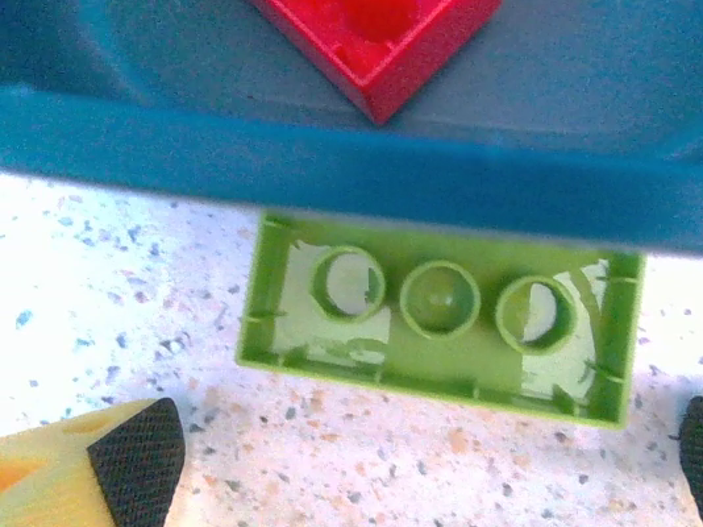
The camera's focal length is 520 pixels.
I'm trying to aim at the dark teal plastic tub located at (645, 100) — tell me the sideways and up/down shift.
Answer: Right by 3.9 centimeters, up by 5.2 centimeters.
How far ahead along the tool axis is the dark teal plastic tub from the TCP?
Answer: 2.8 centimeters.
